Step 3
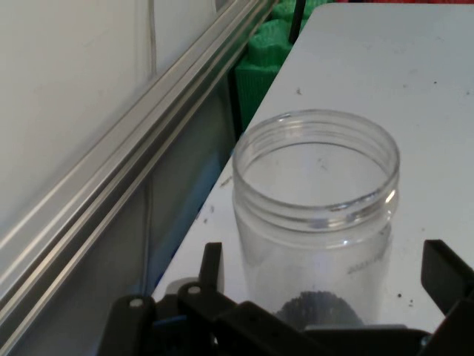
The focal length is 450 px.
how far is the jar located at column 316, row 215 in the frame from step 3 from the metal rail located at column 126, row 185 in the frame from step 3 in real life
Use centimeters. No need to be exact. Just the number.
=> 39
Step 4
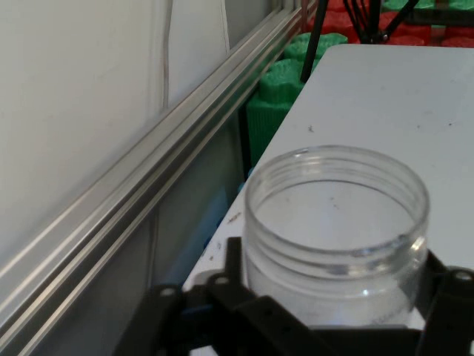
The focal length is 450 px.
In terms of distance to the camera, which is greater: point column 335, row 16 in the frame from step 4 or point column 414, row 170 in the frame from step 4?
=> point column 335, row 16 in the frame from step 4
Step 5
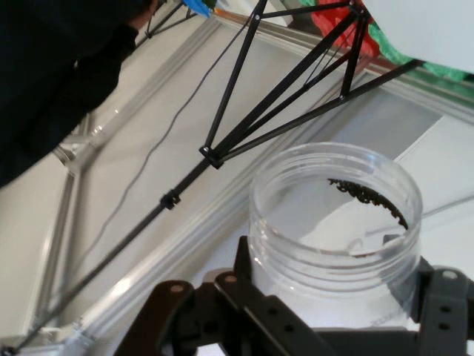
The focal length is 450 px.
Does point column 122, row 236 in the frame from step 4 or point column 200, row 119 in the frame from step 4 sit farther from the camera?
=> point column 200, row 119 in the frame from step 4
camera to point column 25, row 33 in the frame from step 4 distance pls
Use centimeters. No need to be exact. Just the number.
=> 43
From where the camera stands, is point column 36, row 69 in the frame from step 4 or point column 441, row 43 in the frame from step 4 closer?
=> point column 36, row 69 in the frame from step 4
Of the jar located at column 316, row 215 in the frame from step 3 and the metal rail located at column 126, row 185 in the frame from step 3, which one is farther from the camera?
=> metal rail
